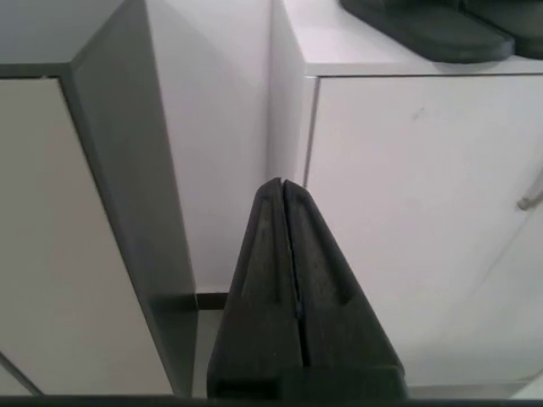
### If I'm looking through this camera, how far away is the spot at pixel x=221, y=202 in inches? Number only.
26.0

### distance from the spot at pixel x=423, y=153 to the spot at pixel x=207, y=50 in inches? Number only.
12.4

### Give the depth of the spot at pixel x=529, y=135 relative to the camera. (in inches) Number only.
11.7

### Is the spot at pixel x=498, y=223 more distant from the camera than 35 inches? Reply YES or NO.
NO

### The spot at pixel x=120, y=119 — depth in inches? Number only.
13.1

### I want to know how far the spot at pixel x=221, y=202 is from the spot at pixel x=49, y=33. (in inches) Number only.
16.7

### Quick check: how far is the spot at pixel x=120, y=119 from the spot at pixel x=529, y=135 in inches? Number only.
13.5

